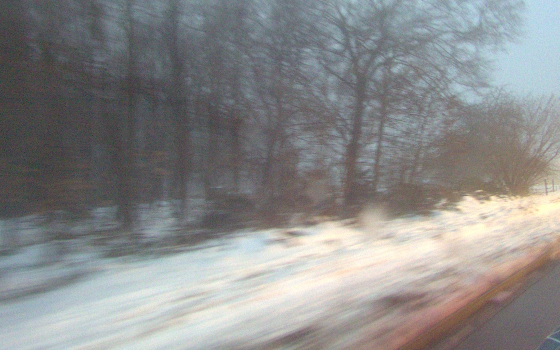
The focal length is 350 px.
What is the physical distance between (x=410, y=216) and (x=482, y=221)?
1.84 metres

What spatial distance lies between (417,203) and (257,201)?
6211 mm

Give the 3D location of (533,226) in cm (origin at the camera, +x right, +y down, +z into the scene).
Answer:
(590, 115, 841)

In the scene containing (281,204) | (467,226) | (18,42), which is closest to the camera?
(18,42)

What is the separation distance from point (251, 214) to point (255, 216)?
10.1 inches

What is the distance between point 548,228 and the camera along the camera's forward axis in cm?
789

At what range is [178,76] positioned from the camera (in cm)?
719

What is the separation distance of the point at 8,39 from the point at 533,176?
2216 centimetres

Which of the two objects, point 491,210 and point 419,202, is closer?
point 491,210

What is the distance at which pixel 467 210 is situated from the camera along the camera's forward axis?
389 inches

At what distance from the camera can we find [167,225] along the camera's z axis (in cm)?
1266

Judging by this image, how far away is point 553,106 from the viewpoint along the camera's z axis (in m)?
17.9

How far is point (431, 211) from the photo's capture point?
9.79 metres

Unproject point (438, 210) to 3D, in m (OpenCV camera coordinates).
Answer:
(4.33, 0.94, 9.79)

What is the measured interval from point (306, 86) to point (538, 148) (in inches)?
533

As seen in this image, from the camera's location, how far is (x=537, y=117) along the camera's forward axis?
1989 centimetres

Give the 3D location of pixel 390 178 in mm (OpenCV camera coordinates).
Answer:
(3403, 95, 11028)

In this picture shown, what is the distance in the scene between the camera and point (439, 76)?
14576 millimetres

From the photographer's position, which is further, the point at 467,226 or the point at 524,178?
the point at 524,178

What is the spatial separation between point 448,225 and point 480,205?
140 inches

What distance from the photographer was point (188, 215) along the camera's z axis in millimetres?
7643

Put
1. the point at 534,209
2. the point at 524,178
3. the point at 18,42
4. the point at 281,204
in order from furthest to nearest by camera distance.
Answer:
the point at 524,178
the point at 534,209
the point at 281,204
the point at 18,42

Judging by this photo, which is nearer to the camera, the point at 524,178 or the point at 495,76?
the point at 495,76
